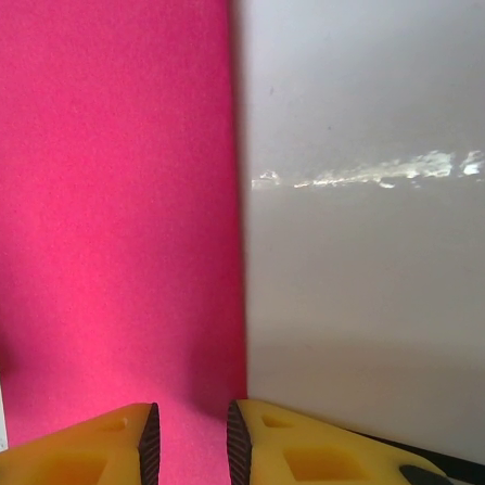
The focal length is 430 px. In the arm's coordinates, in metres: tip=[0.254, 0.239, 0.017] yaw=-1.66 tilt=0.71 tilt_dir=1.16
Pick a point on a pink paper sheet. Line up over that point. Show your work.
Pink paper sheet: pixel (85, 118)
Where the gripper would land: (212, 409)
Gap right in the picture ~ -0.034 m
Gap up in the picture ~ 0.065 m
Picture right, in the arm's axes = (cos(yaw), sin(yaw)) = (cos(-1.66), sin(-1.66)) = (-0.089, -0.996)
Picture up, in the arm's axes = (-sin(yaw), cos(yaw)) = (0.996, -0.089)
Move = gap right * picture right + gap up * picture up = -0.034 * (-0.089, -0.996) + 0.065 * (0.996, -0.089) = (0.068, 0.028) m
New position = tip + move = (0.254, 0.239) + (0.068, 0.028) = (0.322, 0.267) m
Length of the move = sqrt(0.068**2 + 0.028**2) = 0.074 m
Lined up to begin with (within 0.02 m)? 0.074 >= 0.02, so no
